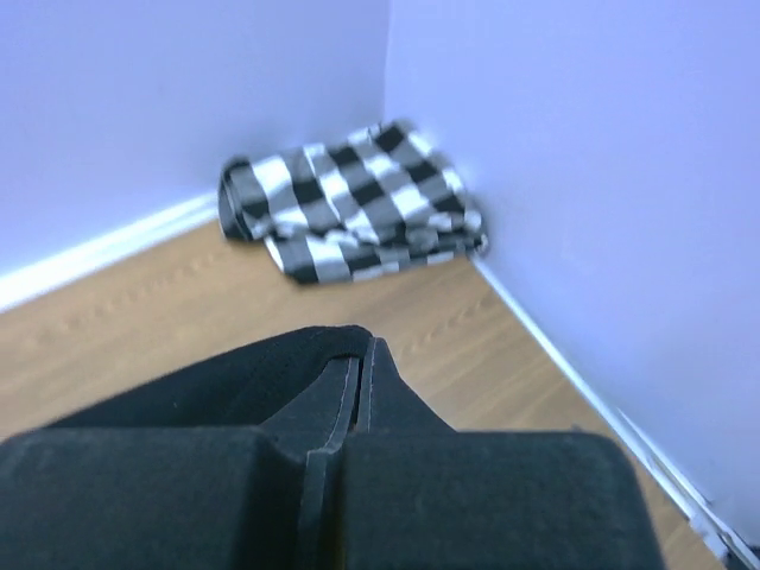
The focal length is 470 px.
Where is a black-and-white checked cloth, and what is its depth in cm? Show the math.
Position in the image: (373, 204)
Edges: (224, 234), (461, 182)
Span in pixels = √((461 − 224)² + (234 − 182)²) = 243 px
Real span ≈ 31.5 cm
Depth = focal length × real span ÷ span in pixels = 470 × 31.5 ÷ 243 = 60.9 cm
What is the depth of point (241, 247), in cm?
60.5
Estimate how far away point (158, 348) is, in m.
0.531
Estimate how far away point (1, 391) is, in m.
0.495
